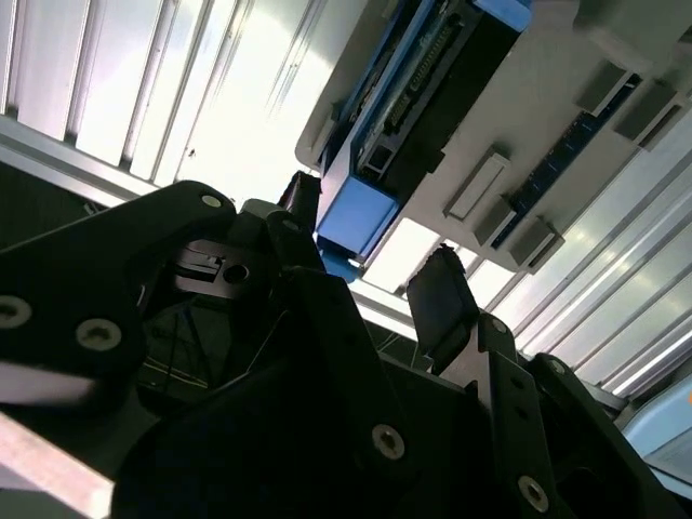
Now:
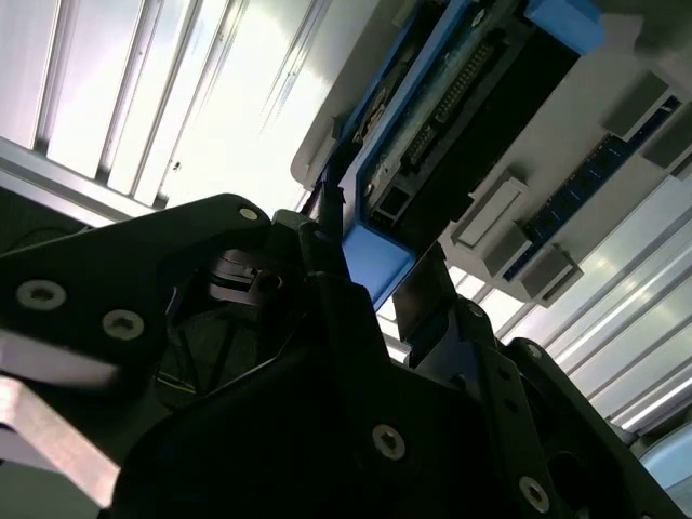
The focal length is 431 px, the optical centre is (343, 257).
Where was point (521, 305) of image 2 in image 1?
[512, 275]
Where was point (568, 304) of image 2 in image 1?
[554, 272]
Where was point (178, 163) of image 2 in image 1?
[193, 151]
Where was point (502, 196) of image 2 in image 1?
[487, 171]
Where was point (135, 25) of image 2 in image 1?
[154, 25]
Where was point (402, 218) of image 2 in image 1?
[387, 172]
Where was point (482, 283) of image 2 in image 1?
[474, 255]
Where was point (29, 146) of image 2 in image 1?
[60, 138]
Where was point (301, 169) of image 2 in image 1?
[304, 151]
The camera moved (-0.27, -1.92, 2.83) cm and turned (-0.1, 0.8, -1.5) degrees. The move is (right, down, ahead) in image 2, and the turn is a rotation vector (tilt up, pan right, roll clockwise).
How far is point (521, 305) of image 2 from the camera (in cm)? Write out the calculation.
Same point in image 1: (512, 275)
Lens distortion: small
Without the rotation = (512, 275) rotated by (0.1, -0.8, 1.5) degrees = (505, 278)
Shift in y = 278 - 305 = -27 px
Pixels from centre = 278 - 257 = 21 px
Depth = (focal length · move down - pixels from centre · move ahead) / shift = (431 · (-1.92) - 21 · 2.83) / (-27) = (-827.52 - 59.43) / (-27) = -886.95 / (-27) = 32.9 cm
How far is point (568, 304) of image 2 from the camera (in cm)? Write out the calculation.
Same point in image 1: (554, 272)
Lens distortion: small
Without the rotation = (554, 272) rotated by (0.1, -0.8, 1.5) degrees = (546, 277)
Shift in y = 277 - 304 = -27 px
Pixels from centre = 277 - 257 = 20 px
Depth = (focal length · move down - pixels from centre · move ahead) / shift = (431 · (-1.92) - 20 · 2.83) / (-27) = (-827.52 - 56.6) / (-27) = -884.12 / (-27) = 32.7 cm
